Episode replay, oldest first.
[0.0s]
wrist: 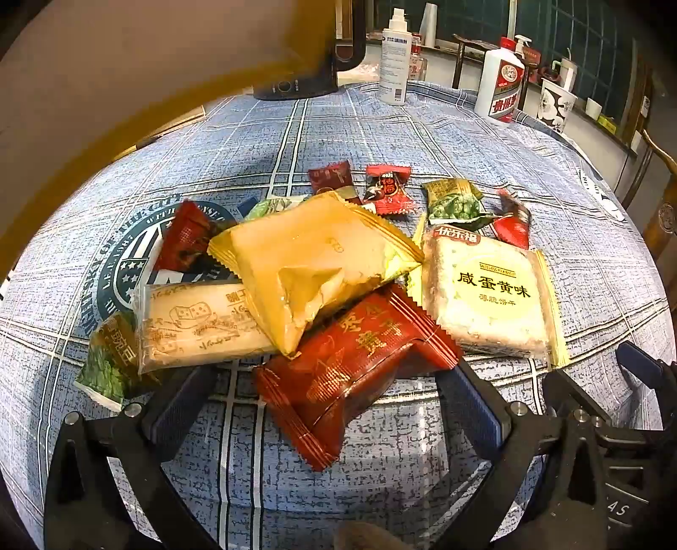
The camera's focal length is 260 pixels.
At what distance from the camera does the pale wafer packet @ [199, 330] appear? About 9.7 centimetres
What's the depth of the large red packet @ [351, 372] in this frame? About 8.1 centimetres
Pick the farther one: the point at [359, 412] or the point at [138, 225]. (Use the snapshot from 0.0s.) The point at [138, 225]
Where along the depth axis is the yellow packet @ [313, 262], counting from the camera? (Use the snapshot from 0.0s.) About 9.2 centimetres
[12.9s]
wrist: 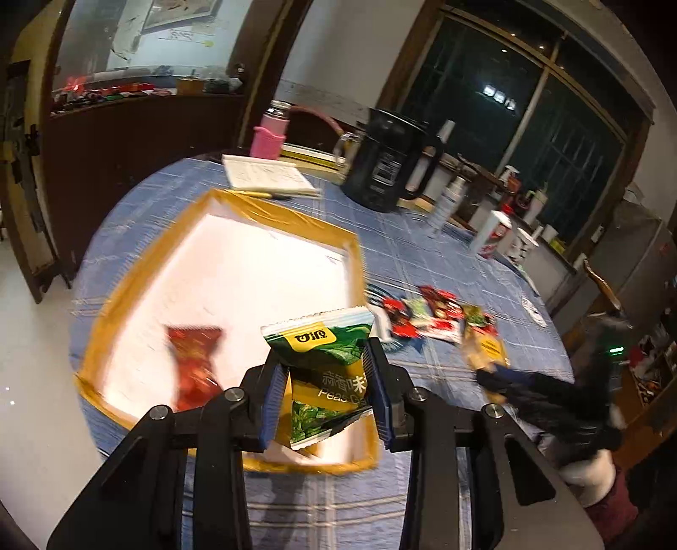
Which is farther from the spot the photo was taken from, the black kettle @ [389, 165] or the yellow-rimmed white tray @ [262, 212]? The black kettle
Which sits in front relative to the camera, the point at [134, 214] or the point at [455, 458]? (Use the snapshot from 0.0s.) The point at [455, 458]
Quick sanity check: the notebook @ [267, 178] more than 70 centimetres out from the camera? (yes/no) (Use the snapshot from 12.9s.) No
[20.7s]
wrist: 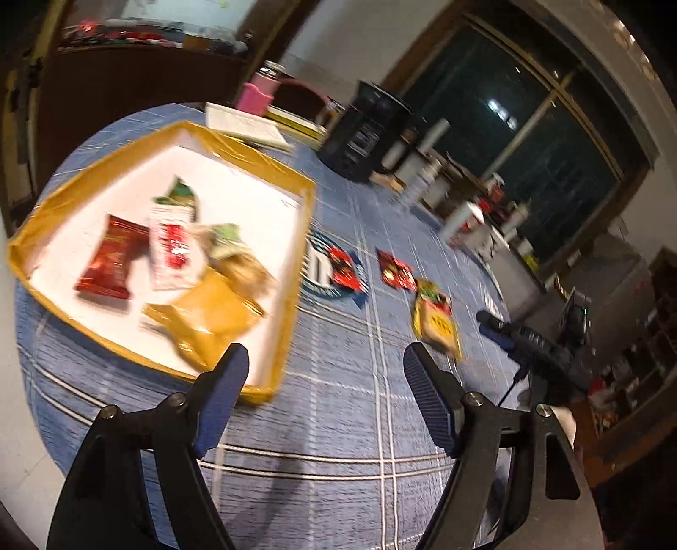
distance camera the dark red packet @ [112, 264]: About 13.6 centimetres
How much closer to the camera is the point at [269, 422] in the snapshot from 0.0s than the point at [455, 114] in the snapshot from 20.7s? 126.9 centimetres
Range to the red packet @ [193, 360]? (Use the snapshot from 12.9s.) About 16.8 centimetres
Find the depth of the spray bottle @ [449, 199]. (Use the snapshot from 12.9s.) About 56.2 centimetres
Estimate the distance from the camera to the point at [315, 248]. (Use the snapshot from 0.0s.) About 9.6 centimetres
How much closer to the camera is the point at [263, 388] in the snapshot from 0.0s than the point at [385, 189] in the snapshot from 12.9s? 48.4 centimetres
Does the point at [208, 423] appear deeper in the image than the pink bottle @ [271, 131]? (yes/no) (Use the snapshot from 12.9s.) No
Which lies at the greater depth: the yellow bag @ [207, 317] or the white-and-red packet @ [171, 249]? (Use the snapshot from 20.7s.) The white-and-red packet
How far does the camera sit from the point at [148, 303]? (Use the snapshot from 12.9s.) About 21.4 centimetres
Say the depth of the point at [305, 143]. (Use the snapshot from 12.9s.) About 169.6 centimetres
